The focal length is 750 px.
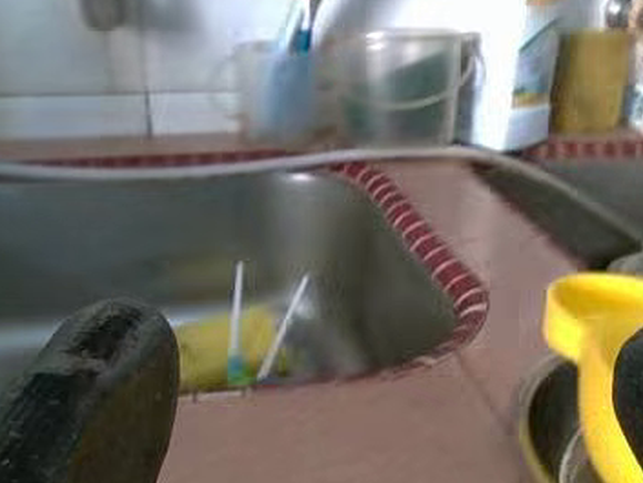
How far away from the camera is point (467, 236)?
1.508ft

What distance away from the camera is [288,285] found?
626 mm

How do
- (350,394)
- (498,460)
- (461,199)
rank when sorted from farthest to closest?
(461,199), (350,394), (498,460)

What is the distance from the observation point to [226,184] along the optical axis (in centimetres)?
59.7

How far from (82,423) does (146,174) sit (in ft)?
1.727

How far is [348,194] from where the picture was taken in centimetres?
58.2

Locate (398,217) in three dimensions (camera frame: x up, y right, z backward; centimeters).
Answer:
(1.6, 5.2, -50.0)

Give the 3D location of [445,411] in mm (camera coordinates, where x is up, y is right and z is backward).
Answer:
(-67, 49, -289)

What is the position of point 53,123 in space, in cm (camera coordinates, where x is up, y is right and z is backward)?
(10.2, -23.0, -64.6)

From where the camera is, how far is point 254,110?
2.031 ft

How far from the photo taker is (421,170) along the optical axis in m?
0.580

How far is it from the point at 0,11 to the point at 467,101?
1.265 ft

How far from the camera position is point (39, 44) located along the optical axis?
621 millimetres

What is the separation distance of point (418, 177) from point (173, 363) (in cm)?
48.0

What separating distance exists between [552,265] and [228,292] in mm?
300

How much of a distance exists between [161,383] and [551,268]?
0.353 meters

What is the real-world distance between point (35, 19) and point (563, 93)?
467 mm

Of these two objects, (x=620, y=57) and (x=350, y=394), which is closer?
(x=350, y=394)

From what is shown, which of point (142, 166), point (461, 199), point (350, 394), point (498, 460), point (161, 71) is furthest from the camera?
point (161, 71)

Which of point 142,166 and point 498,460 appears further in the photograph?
point 142,166

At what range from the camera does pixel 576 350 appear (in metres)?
0.226

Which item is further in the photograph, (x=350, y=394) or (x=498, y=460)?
(x=350, y=394)

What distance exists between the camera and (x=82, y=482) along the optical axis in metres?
0.068
